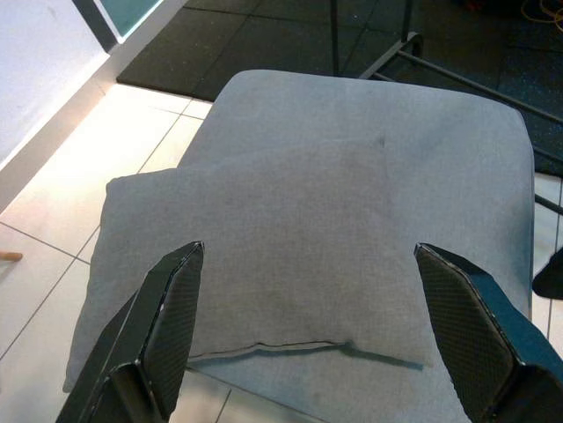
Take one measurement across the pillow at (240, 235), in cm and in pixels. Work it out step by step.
Actual size ≈ 21.2 cm
Endpoints: (236, 157), (248, 351)
Apparent size = √((248 − 236)² + (351 − 157)²) = 194 px
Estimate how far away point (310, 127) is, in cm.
56.9
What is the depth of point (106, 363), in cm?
6.8
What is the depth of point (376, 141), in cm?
42.8
